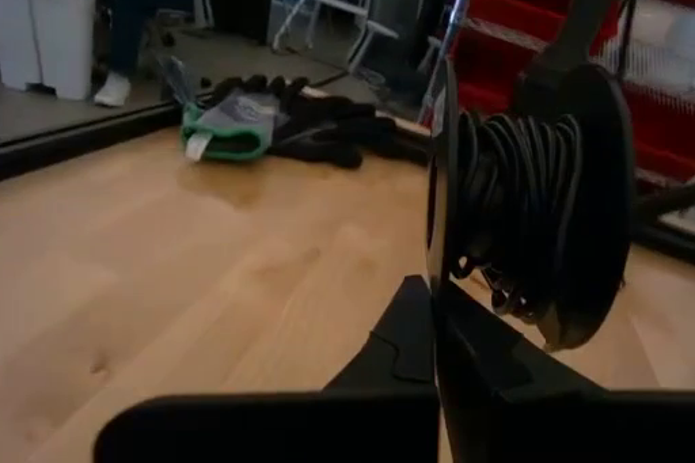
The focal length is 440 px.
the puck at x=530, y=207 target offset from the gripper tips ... Right: 2.0 centimeters; up: 2.5 centimeters; back: 0.3 centimeters
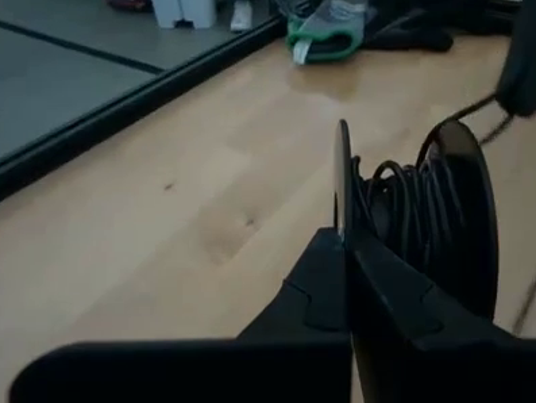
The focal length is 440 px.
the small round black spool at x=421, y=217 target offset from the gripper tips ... Right: 2.2 centimeters; up: 0.1 centimeters; forward: 1.7 centimeters
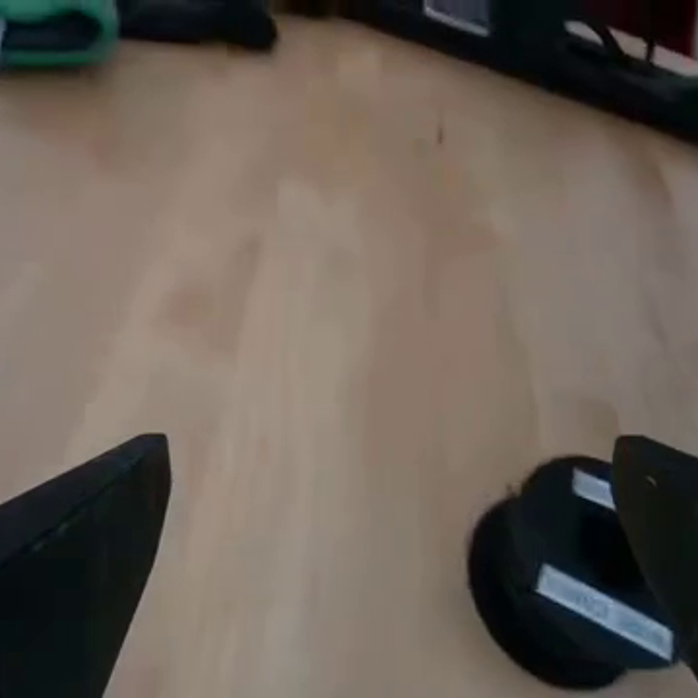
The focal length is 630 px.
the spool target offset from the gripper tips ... Right: 5.7 centimeters; down: 7.2 centimeters; forward: 5.1 centimeters
